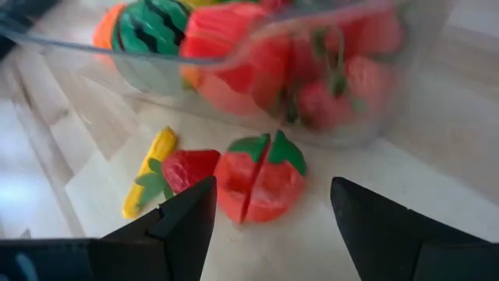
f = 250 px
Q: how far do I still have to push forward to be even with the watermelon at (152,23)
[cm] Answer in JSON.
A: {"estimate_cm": 6.0}
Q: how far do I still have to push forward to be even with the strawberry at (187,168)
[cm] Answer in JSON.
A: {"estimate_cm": 3.2}
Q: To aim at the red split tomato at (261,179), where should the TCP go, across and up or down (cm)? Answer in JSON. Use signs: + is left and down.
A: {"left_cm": 0.6, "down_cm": -0.3}
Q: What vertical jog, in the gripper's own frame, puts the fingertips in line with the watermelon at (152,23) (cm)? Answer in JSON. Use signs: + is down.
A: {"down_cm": -7.1}
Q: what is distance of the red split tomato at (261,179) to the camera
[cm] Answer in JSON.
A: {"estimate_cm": 10.9}
